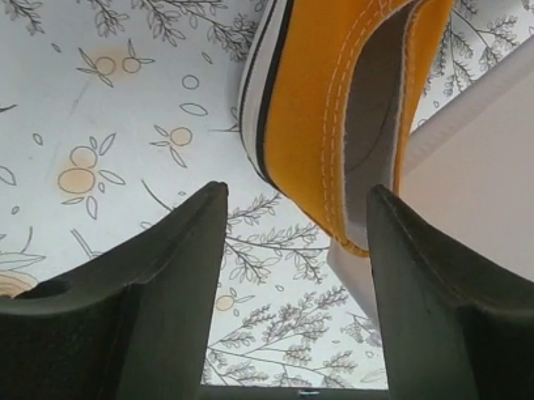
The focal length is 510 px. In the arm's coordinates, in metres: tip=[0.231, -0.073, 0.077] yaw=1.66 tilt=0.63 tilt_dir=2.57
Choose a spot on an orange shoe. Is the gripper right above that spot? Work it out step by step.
Orange shoe: pixel (348, 49)
Where the gripper would land: (252, 143)
Offset right in the picture ≈ 0.019 m
Offset up in the picture ≈ 0.040 m
Picture right, in the arm's axes = (cos(yaw), sin(yaw)) = (cos(1.66), sin(1.66)) = (-0.089, 0.996)
Picture up, in the arm's axes = (-sin(yaw), cos(yaw)) = (-0.996, -0.089)
Move = offset right × picture right + offset up × picture up = 0.019 × (-0.089, 0.996) + 0.040 × (-0.996, -0.089) = (-0.042, 0.015) m
Goal = tip + move = (0.231, -0.073) + (-0.042, 0.015) = (0.189, -0.058) m
Length of the move = √((-0.042)² + 0.015²) = 0.045 m
Lined up (within 0.02 m)? 0.045 ≥ 0.02, so no
